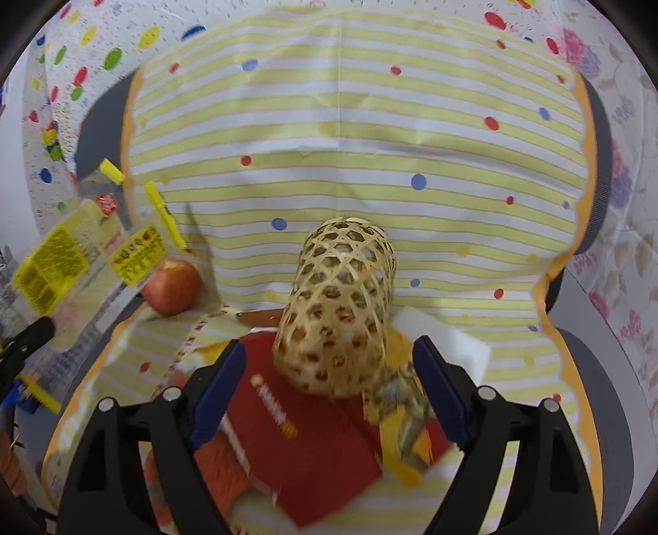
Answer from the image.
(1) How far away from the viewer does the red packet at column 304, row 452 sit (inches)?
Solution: about 5.2 in
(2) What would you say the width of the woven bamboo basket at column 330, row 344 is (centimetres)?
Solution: about 6.6 cm
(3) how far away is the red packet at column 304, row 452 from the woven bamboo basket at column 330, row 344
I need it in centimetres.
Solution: about 7.4 cm
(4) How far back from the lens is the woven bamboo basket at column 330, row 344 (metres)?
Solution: about 0.136 m
